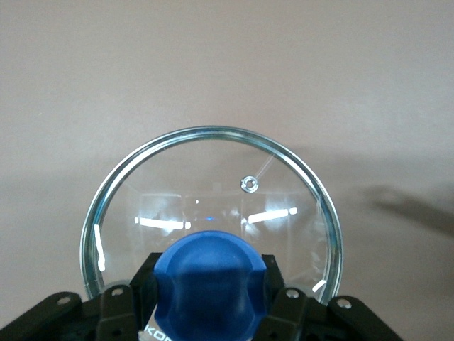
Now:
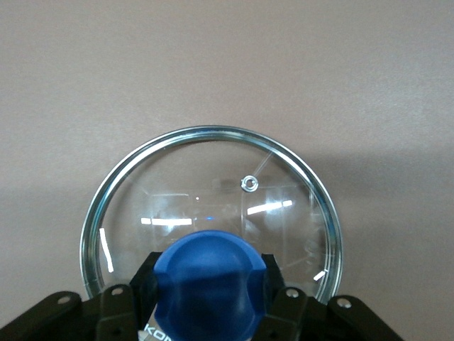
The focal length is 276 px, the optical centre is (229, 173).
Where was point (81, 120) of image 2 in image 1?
[94, 166]
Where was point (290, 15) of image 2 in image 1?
[209, 116]
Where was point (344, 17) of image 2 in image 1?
[238, 118]
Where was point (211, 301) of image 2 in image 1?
moved
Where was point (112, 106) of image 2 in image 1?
[111, 159]
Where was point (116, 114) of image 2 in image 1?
[113, 164]
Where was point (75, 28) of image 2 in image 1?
[92, 116]
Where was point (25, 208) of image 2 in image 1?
[61, 212]
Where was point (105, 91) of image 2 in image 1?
[107, 151]
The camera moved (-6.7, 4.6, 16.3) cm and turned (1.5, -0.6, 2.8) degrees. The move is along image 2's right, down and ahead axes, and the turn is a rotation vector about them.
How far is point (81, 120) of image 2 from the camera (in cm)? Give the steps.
Same point in image 1: (94, 166)
Lens distortion: small
Without the rotation = (94, 166) rotated by (-1.5, 0.6, -2.8) degrees = (98, 180)
Parallax in y = 180 - 120 = 60 px
Pixels from centre = 180 - 173 = 7 px
Depth = (focal length * move down - pixels from centre * move ahead) / parallax = (276 * 4.6 - 7 * 16.3) / 60 = (1269.6 - 114.1) / 60 = 1155.5 / 60 = 19.3 cm
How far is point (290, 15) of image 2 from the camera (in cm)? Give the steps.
Same point in image 1: (209, 116)
Lens distortion: small
Without the rotation = (209, 116) rotated by (-1.5, 0.6, -2.8) degrees = (209, 124)
Parallax in y = 124 - 15 = 109 px
Pixels from centre = 124 - 173 = -49 px
Depth = (focal length * move down - pixels from centre * move ahead) / parallax = (276 * 4.6 - (-49) * 16.3) / 109 = (1269.6 - (-798.7)) / 109 = 2068.3 / 109 = 19.0 cm
